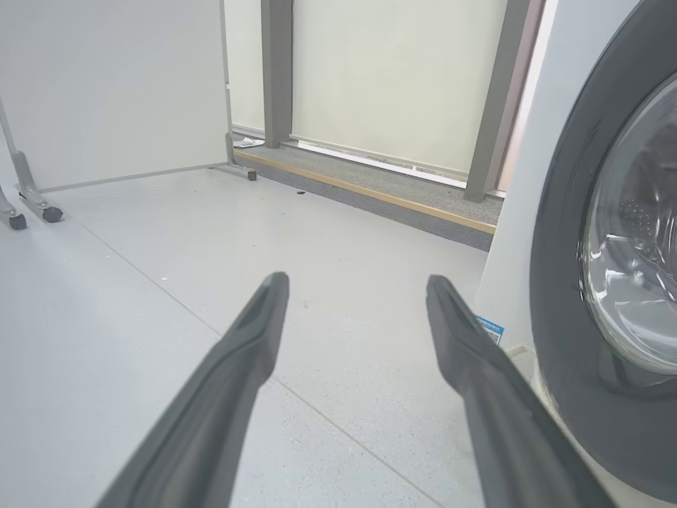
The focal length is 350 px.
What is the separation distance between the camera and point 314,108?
1.906 meters

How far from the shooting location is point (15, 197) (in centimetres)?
137.8

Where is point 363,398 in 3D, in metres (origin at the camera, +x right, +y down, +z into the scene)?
(0.050, 0.292, 0.703)

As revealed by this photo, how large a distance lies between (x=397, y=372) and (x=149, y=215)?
120.4 cm

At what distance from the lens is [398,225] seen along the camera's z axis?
58.51 inches

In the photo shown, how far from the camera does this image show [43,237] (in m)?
1.243

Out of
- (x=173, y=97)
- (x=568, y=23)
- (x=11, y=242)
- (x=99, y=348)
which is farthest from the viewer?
(x=173, y=97)

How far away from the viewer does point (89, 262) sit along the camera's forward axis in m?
1.101

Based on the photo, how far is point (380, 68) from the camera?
5.143 feet

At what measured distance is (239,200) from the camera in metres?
1.649

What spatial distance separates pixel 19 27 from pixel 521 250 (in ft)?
5.453

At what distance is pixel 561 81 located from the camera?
47.2 centimetres

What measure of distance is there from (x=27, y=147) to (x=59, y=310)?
78.7 cm

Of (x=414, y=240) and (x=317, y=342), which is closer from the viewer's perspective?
(x=317, y=342)

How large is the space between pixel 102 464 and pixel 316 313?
52.0cm

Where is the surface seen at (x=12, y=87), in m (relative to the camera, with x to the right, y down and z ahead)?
(-1.104, -0.563, 1.188)

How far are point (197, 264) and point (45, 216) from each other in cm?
65.6

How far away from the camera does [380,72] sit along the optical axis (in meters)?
1.573

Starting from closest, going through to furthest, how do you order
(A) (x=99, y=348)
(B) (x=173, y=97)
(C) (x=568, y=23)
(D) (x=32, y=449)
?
(C) (x=568, y=23) → (D) (x=32, y=449) → (A) (x=99, y=348) → (B) (x=173, y=97)

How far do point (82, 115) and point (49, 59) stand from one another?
209 mm

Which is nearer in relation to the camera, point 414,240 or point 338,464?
point 338,464

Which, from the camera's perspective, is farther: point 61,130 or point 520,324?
point 61,130

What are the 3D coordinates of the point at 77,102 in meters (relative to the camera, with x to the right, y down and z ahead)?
(-0.992, -0.577, 1.350)
